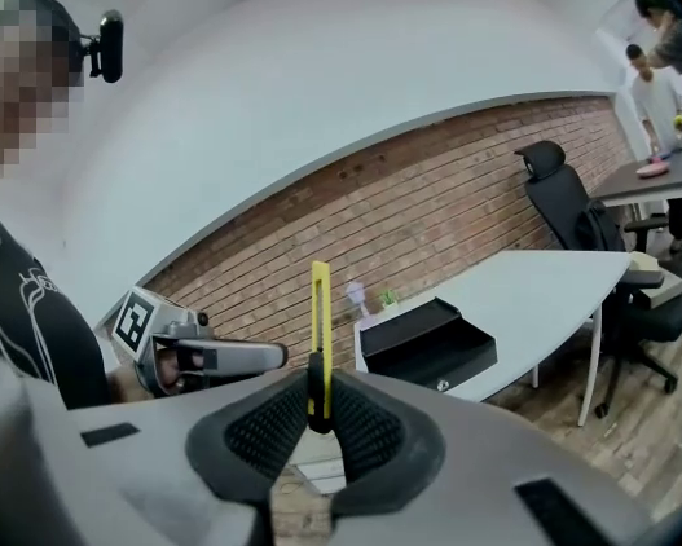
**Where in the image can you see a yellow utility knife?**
(319,315)

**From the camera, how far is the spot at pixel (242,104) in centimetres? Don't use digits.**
Sixty-five centimetres

